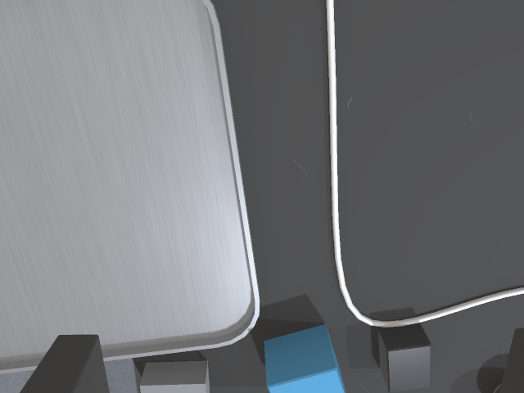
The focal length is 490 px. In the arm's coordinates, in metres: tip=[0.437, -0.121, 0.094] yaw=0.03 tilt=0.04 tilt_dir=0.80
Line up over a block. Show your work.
Block: pixel (405, 357)
Spot straight below the gripper: (269, 148)
Error right in the picture ~ 0.087 m
Error up in the picture ~ -0.138 m
Picture right, in the arm's axes = (cos(yaw), sin(yaw)) = (cos(0.03), sin(0.03)) = (1.000, 0.030)
Picture up, in the arm's axes = (-sin(yaw), cos(yaw)) = (-0.030, 1.000)
Move = error right * picture right + error up * picture up = 0.087 * (1.000, 0.030) + (-0.138) * (-0.030, 1.000) = (0.091, -0.135) m
Target = tip + move = (0.437, -0.121) + (0.091, -0.135) = (0.528, -0.256) m
Distance to move = sqrt(0.091**2 + (-0.135)**2) = 0.163 m
Lined up before moving (within 0.02 m)? 0.163 >= 0.02, so no
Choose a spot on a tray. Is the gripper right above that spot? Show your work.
Tray: pixel (119, 181)
Spot straight below the gripper: (269, 148)
Error right in the picture ~ -0.089 m
Error up in the picture ~ -0.016 m
Picture right, in the arm's axes = (cos(yaw), sin(yaw)) = (cos(0.03), sin(0.03)) = (1.000, 0.030)
Picture up, in the arm's axes = (-sin(yaw), cos(yaw)) = (-0.030, 1.000)
Move = error right * picture right + error up * picture up = -0.089 * (1.000, 0.030) + (-0.016) * (-0.030, 1.000) = (-0.089, -0.019) m
Target = tip + move = (0.437, -0.121) + (-0.089, -0.019) = (0.348, -0.140) m
Distance to move = sqrt((-0.089)**2 + (-0.019)**2) = 0.091 m
Lined up (within 0.02 m)? 0.091 >= 0.02, so no
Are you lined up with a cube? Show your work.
Cube: pixel (303, 363)
Spot straight below the gripper: (269, 148)
Error right in the picture ~ 0.019 m
Error up in the picture ~ -0.132 m
Picture right, in the arm's axes = (cos(yaw), sin(yaw)) = (cos(0.03), sin(0.03)) = (1.000, 0.030)
Picture up, in the arm's axes = (-sin(yaw), cos(yaw)) = (-0.030, 1.000)
Move = error right * picture right + error up * picture up = 0.019 * (1.000, 0.030) + (-0.132) * (-0.030, 1.000) = (0.023, -0.131) m
Target = tip + move = (0.437, -0.121) + (0.023, -0.131) = (0.460, -0.252) m
Distance to move = sqrt(0.023**2 + (-0.131)**2) = 0.133 m
Lined up (within 0.02 m)? 0.133 >= 0.02, so no
